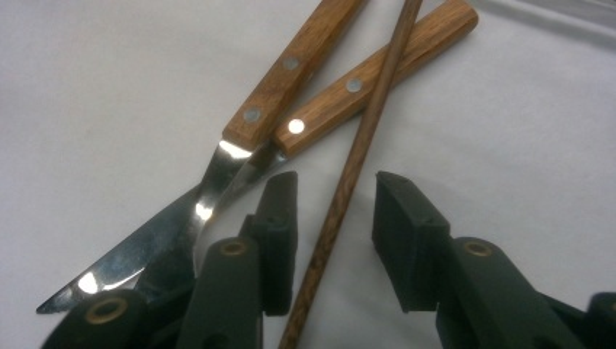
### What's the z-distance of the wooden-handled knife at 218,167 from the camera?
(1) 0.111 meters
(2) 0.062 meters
(1) 0.111 meters

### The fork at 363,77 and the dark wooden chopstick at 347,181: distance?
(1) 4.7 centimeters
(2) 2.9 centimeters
(1) 4.7 centimeters

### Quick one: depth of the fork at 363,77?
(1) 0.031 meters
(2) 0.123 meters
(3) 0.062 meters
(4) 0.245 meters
(2) 0.123 meters

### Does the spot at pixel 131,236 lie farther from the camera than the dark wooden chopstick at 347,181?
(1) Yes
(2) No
(1) Yes

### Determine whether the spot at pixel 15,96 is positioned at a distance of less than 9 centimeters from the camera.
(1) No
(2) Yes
(1) No

